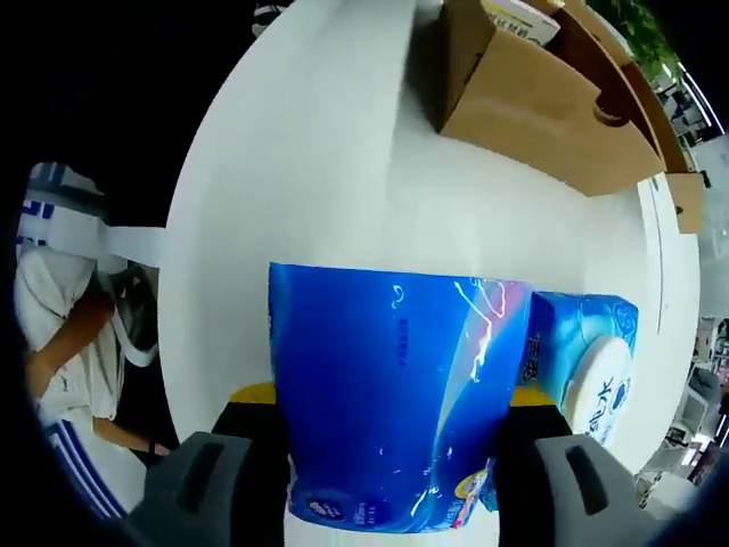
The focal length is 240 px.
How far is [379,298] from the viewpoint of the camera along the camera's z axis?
0.072 m

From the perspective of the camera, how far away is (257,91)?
0.436 ft

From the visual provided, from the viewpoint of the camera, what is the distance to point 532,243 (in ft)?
0.469

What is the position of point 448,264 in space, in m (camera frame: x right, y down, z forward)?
(0.040, -0.008, 0.138)

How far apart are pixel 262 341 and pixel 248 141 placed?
0.137 meters

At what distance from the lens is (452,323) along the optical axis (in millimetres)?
72

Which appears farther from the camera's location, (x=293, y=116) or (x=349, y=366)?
(x=293, y=116)

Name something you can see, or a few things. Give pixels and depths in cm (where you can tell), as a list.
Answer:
- blue tissue pack (393, 393): 6.8 cm
- white table (330, 171): 13.5 cm
- brown shoe box (535, 97)
- round white lid (588, 365)
- seated person (63, 331)

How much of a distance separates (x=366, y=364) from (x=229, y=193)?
0.465ft

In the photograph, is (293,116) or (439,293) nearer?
(439,293)

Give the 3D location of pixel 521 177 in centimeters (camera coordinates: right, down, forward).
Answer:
(10.3, -7.5, 14.4)

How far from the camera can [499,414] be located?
70 millimetres

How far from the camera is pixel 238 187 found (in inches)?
5.15

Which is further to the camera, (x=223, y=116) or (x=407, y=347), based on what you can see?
(x=223, y=116)

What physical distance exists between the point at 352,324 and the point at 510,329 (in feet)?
0.175

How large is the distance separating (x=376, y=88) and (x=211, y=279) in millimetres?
180

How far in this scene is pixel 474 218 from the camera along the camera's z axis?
0.140 m

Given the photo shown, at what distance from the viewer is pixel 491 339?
7.2 centimetres
